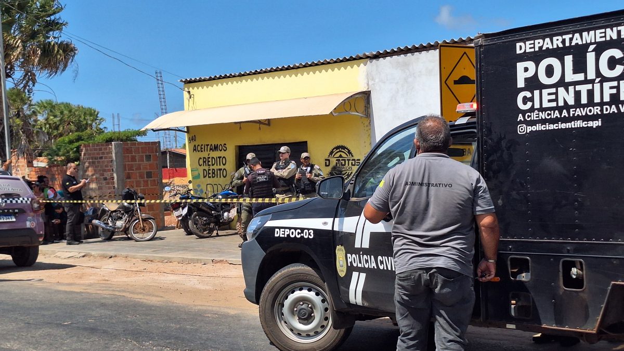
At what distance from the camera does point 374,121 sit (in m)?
13.3

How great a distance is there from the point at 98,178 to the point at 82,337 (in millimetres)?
11174

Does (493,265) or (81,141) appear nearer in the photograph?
(493,265)

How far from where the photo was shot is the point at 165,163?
183ft

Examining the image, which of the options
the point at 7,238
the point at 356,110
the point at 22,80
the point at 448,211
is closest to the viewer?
the point at 448,211

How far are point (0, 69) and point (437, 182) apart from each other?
17079 millimetres

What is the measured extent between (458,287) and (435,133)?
0.94m

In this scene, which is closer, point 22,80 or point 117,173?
point 117,173

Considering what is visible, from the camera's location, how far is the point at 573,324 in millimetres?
3857

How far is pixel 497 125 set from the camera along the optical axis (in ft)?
13.7

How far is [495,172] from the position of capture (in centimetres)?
416

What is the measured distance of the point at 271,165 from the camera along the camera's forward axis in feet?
49.6

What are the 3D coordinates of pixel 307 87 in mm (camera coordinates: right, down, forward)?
(-100, -2009, 14172)

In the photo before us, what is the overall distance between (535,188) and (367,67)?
375 inches

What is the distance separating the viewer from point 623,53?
3686 millimetres

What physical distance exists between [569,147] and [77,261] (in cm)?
1065

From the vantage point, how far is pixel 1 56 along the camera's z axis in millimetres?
17094

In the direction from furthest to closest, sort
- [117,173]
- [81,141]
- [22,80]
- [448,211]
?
[81,141] > [22,80] > [117,173] > [448,211]

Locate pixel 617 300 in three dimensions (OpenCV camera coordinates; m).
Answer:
(1.83, 0.75, 3.73)

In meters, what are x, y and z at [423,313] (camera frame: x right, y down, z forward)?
(0.66, 0.83, 3.73)

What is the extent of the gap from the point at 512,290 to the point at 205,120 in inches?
448

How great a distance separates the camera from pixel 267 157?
15117 millimetres

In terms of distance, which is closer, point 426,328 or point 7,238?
point 426,328
